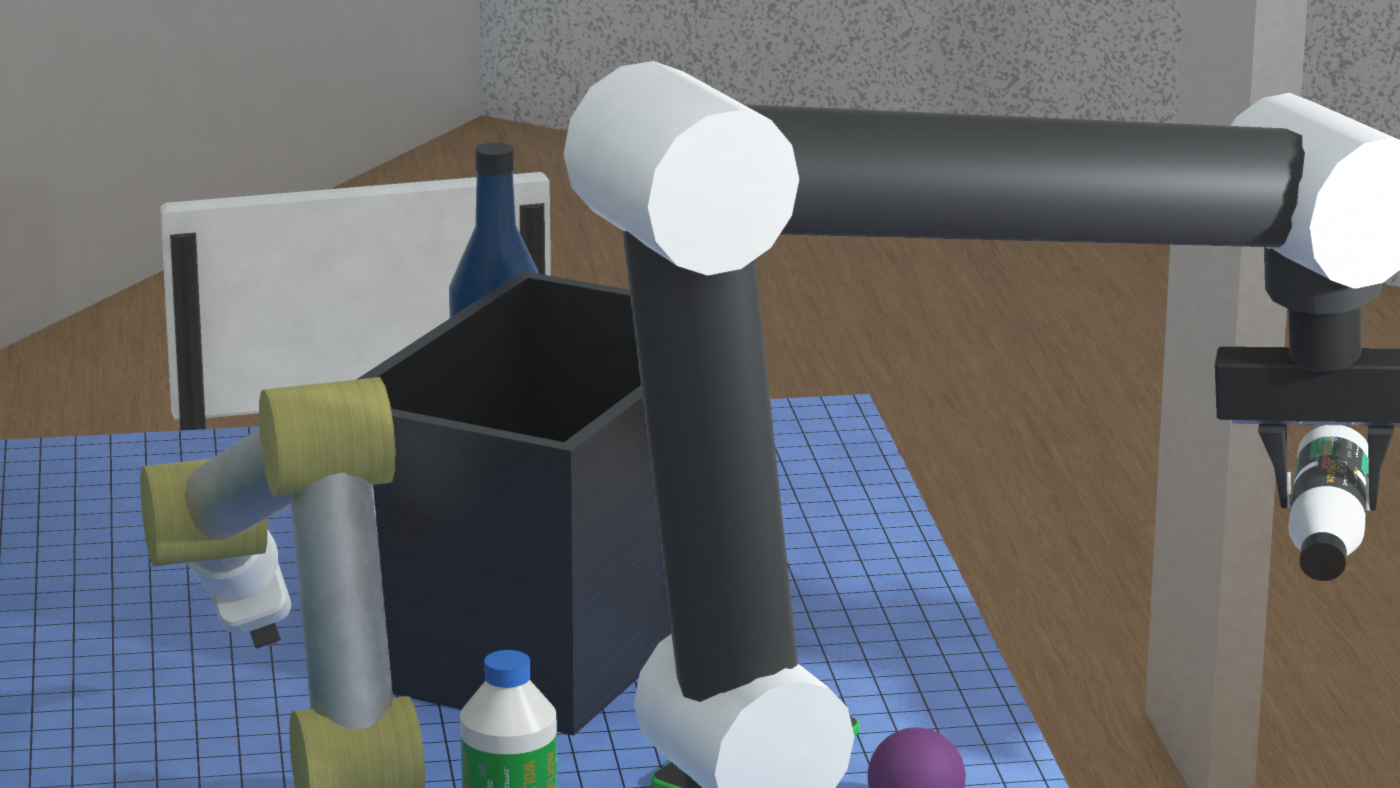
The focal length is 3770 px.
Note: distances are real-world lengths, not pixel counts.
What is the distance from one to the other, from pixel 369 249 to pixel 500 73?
2.957 metres

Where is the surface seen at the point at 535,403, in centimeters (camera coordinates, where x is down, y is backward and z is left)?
(0.7, -294.9, 12.9)

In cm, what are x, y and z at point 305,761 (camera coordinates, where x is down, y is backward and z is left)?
(22.6, -231.2, 24.2)

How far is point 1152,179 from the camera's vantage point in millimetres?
2279

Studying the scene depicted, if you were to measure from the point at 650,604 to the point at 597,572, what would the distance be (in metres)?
0.103

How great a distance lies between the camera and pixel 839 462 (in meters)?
3.137

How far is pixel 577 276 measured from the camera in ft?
20.489

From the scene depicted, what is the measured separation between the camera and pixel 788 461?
3.138 m

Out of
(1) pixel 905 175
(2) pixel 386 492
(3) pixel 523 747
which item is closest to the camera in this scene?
(1) pixel 905 175

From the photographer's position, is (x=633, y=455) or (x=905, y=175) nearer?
(x=905, y=175)

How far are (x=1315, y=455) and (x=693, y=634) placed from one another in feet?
1.635

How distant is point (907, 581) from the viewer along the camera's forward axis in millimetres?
2920

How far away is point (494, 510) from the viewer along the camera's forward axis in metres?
2.641

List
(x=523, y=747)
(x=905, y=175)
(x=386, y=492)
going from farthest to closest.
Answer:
(x=386, y=492), (x=523, y=747), (x=905, y=175)

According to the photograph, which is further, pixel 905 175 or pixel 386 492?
pixel 386 492

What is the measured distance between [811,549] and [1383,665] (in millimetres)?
2106

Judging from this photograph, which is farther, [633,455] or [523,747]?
[633,455]

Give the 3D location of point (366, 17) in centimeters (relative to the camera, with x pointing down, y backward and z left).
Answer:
(-66.4, -664.7, 58.9)

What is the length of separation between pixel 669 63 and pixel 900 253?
2.271 ft

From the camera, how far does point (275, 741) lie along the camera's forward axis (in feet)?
8.752

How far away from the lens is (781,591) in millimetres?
2268

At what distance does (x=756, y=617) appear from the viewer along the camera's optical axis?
225.9 cm

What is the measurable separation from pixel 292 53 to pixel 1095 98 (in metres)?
1.376
